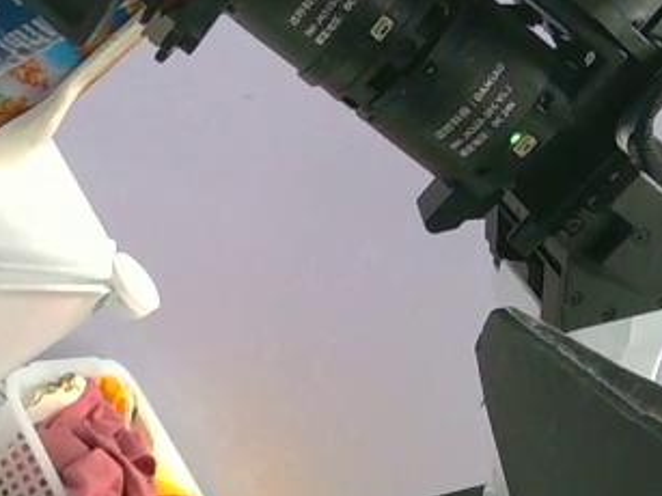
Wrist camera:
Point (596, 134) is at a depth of twenty-eight centimetres.
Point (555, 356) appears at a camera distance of twelve centimetres.
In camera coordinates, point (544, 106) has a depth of twenty-seven centimetres.
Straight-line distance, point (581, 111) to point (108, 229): seventy-three centimetres.
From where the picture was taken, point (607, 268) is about twenty-nine centimetres away.
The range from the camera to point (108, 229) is ninety-three centimetres.
